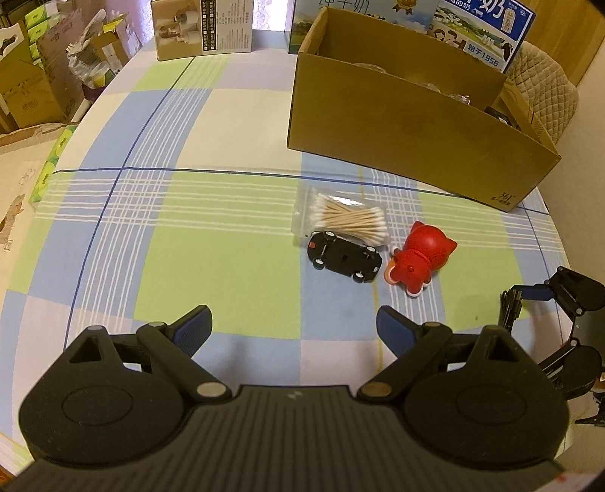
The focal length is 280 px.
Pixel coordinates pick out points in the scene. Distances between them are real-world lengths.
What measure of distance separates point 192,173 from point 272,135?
0.108 metres

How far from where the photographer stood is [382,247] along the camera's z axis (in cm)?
27.3

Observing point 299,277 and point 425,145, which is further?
point 425,145

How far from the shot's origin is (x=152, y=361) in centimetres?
7.4

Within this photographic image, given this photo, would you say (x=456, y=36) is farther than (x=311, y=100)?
Yes

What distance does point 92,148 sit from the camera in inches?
11.59

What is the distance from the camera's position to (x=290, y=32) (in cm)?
40.7

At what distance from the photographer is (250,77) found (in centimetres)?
39.4

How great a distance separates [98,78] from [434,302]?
1.107m

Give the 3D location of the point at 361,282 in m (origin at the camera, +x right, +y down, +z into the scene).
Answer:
(0.060, 0.038, 0.250)

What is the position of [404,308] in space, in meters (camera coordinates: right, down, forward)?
(0.101, 0.063, 0.243)

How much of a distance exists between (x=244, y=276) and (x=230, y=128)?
0.197m

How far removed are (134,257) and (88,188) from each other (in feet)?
0.412

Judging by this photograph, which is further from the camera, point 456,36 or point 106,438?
point 456,36

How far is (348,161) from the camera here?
32.1 cm

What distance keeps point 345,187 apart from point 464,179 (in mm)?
155

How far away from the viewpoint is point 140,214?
10.19 inches

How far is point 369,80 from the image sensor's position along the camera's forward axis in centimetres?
22.0

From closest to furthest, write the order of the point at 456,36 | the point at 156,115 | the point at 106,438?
the point at 106,438
the point at 156,115
the point at 456,36

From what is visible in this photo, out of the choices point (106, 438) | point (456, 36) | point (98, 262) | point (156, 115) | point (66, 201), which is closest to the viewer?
point (106, 438)

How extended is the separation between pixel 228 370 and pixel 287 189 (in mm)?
187

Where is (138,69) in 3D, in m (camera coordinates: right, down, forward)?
(-0.290, -0.317, 0.390)

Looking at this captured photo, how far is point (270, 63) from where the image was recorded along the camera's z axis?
424 mm
